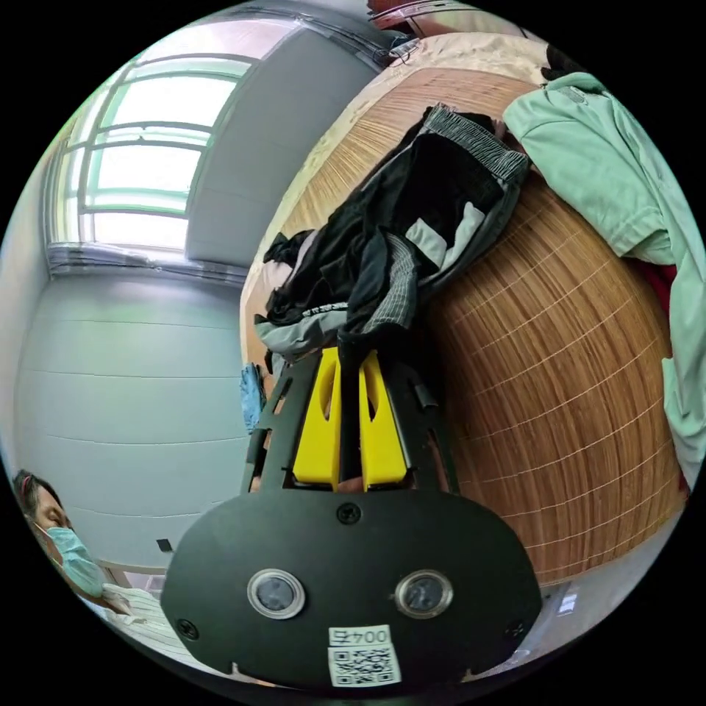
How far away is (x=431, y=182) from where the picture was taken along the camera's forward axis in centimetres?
23.2

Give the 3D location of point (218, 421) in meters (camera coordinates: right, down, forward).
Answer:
(-1.127, 0.518, 1.438)

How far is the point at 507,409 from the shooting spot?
0.741ft

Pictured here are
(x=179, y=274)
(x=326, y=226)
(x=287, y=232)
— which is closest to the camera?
(x=326, y=226)

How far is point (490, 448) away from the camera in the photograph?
238mm

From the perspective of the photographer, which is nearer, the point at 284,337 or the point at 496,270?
the point at 496,270

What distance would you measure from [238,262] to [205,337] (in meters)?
0.869

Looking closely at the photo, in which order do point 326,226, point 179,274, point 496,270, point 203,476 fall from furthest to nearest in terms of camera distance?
1. point 179,274
2. point 203,476
3. point 326,226
4. point 496,270

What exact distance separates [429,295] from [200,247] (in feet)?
7.573

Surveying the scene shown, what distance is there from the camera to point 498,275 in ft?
0.775

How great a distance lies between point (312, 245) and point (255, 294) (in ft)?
2.607

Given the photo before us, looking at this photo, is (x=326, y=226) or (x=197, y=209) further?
(x=197, y=209)

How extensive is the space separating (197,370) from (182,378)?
0.161m

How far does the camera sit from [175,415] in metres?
1.230

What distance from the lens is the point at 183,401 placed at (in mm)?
1321

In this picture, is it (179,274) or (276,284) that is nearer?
(276,284)

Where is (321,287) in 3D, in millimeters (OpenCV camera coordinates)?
(-79, -170, 470)

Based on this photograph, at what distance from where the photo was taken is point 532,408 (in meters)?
0.200

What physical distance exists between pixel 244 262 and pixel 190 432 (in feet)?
5.711

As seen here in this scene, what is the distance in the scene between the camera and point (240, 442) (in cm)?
146.1

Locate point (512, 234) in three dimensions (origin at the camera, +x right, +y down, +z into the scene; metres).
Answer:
(0.231, -0.180, 0.212)

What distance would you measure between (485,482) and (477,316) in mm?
247

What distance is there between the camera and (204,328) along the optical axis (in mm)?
1708
